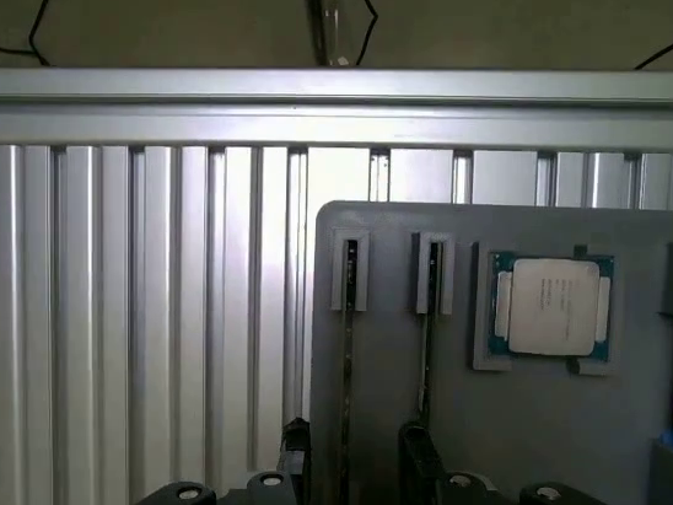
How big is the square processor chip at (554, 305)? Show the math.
Real span ≈ 5.0 cm
Edges: (493, 303), (608, 308)
Apparent span = sqrt((608 - 493)^2 + (308 - 303)^2) = 115 px
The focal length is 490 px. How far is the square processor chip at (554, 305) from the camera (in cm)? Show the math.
Depth = focal length * real span / apparent span = 490 * 5.0 / 115 = 21.3 cm
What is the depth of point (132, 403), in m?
0.245
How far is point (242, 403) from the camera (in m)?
0.242
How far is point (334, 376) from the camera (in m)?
0.228
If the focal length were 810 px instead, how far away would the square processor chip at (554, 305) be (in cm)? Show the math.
Depth = focal length * real span / apparent span = 810 * 5.0 / 115 = 35.2 cm
